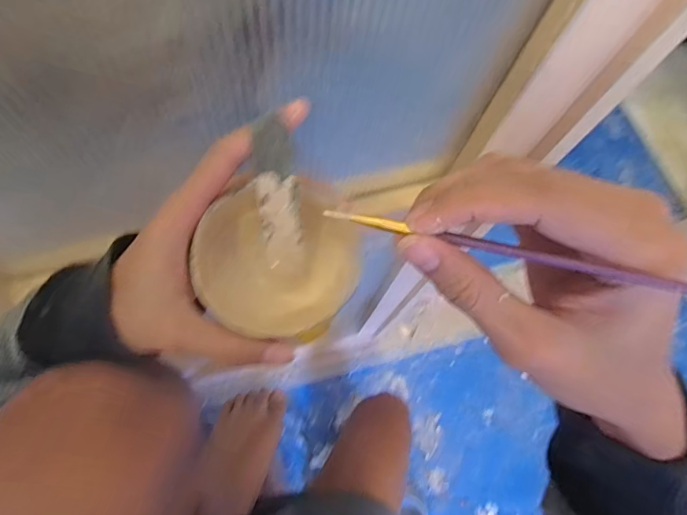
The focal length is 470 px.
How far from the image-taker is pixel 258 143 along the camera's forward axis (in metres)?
0.22

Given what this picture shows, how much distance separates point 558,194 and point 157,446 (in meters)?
0.21

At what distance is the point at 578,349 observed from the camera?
17.9 centimetres

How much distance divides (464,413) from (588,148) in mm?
895

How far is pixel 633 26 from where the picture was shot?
0.893ft

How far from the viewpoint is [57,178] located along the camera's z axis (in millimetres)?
991

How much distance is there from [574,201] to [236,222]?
179 millimetres

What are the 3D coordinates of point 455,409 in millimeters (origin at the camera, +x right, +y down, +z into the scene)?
(273, 376, 1213)

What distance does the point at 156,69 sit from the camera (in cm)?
104.1

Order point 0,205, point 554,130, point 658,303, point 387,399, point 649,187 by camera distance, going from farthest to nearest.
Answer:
point 649,187, point 0,205, point 387,399, point 554,130, point 658,303

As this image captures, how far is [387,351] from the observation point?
4.104 ft

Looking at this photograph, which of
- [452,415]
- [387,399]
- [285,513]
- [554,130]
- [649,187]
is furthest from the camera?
[649,187]

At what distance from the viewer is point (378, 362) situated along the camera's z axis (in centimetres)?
124.6

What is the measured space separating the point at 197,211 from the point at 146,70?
0.97m

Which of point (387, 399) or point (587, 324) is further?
point (387, 399)

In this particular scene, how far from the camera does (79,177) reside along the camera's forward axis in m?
1.03

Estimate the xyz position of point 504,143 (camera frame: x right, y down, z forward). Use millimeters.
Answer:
(123, -88, 371)

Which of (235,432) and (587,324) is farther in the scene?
(235,432)

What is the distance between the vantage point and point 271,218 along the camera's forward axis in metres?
0.24

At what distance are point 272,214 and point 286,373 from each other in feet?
3.28

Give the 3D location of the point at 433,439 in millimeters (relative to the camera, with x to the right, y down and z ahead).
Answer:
(218, 447, 1200)

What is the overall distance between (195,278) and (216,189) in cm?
4.7

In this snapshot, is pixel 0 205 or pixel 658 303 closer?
pixel 658 303
